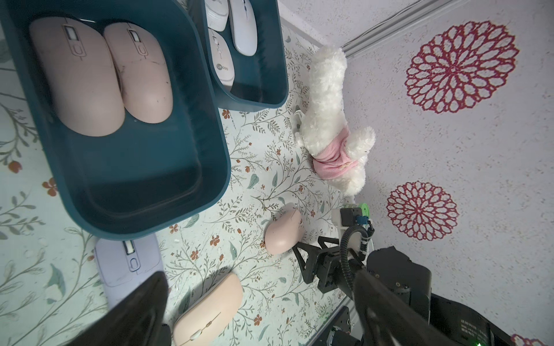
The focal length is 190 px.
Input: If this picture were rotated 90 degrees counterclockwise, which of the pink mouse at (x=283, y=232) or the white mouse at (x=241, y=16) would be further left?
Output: The white mouse
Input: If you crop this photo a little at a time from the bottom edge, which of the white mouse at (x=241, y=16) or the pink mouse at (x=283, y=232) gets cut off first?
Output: The pink mouse
